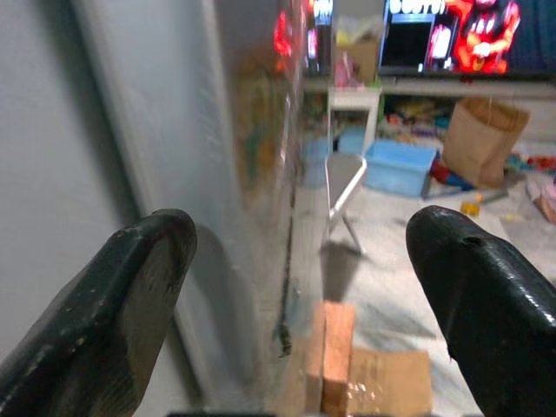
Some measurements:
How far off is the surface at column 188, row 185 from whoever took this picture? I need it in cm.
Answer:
About 10.8 cm
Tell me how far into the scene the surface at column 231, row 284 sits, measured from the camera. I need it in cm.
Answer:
About 12.1 cm
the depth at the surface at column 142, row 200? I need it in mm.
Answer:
About 114 mm
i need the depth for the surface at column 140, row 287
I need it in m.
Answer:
About 0.068 m
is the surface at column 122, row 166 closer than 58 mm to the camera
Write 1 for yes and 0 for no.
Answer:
0
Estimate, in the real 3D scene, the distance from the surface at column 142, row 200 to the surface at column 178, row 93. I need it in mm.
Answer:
About 38 mm
